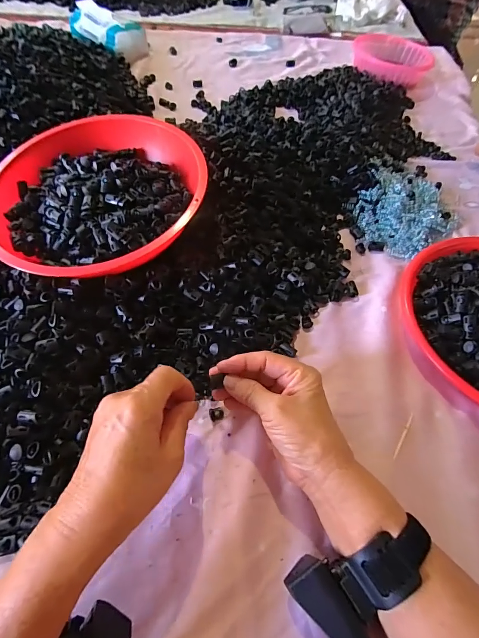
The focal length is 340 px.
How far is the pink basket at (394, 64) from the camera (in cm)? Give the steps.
Opposite edges: (353, 41), (433, 67)
Physical size ≈ 18.5 cm
Size in the image = √((433 - 353)² + (67 - 41)²) = 84 px
Distance from the camera = focal length · physical size / size in the image = 340 · 18.5 / 84 = 74.9 cm
